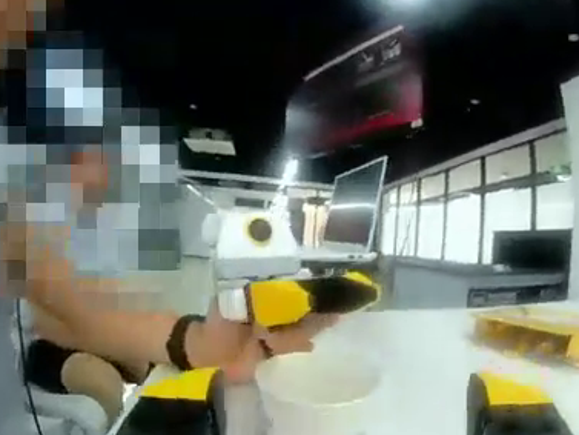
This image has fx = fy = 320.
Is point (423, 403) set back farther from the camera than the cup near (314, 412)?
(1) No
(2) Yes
2
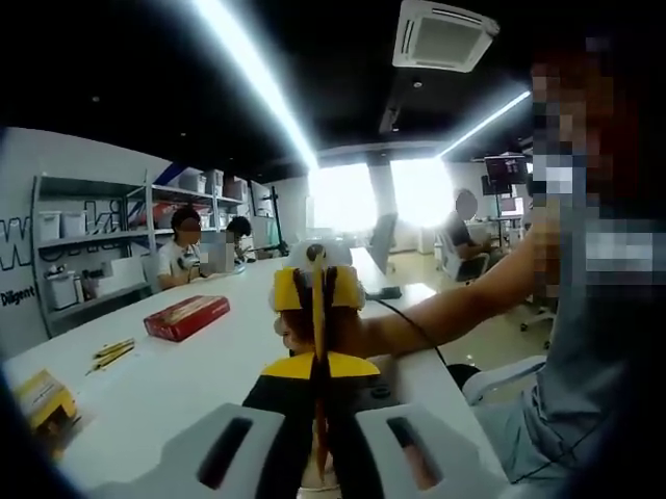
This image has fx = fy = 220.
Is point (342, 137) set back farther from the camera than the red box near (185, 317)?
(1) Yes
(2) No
1
